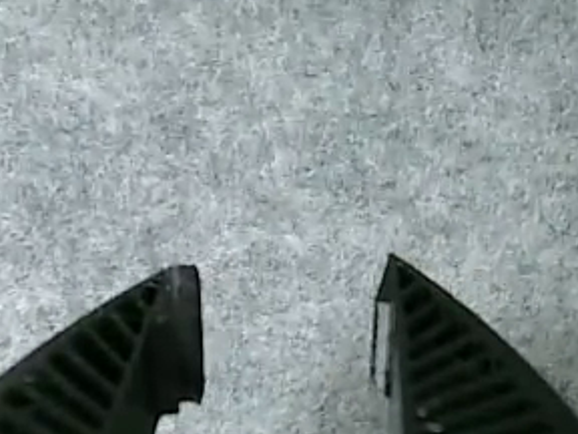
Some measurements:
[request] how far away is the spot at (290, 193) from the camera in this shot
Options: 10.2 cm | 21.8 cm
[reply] 21.8 cm
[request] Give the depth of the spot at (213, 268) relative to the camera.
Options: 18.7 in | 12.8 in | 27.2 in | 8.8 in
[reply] 8.8 in
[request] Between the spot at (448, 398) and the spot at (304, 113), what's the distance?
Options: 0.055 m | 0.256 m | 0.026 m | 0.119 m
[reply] 0.119 m
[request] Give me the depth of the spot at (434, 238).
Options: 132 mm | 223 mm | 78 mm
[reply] 223 mm
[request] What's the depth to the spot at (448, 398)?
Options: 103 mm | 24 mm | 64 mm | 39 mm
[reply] 103 mm
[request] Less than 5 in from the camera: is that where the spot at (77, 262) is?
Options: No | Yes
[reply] No
